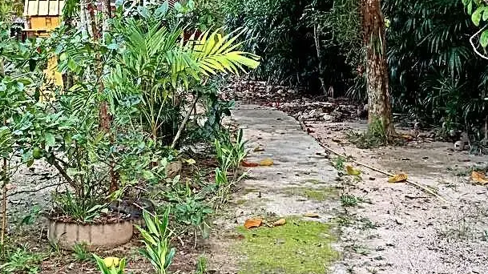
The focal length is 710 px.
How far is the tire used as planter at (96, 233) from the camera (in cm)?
308.6
